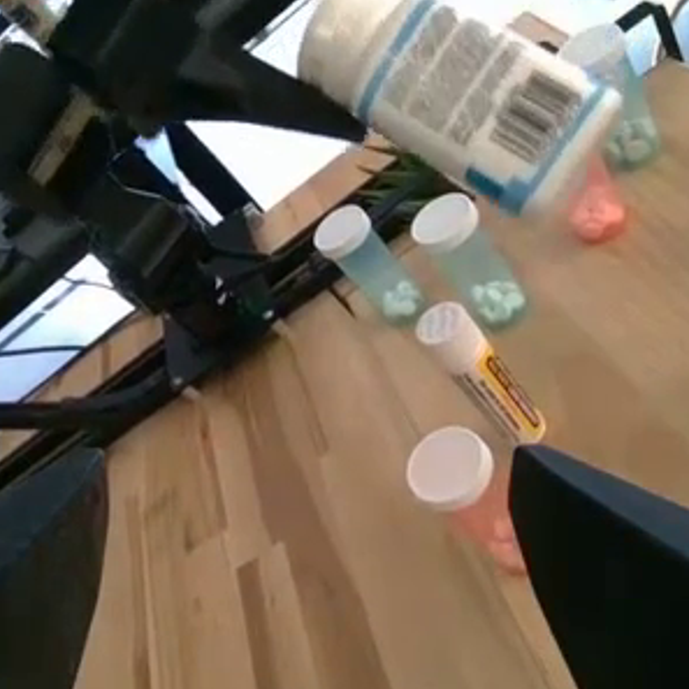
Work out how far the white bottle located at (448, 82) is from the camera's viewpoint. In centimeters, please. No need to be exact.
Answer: about 22 centimeters
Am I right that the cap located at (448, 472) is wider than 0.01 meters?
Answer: yes
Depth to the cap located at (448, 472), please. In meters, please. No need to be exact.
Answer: about 0.23 meters
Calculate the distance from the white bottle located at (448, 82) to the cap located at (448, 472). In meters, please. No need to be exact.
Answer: about 0.12 meters
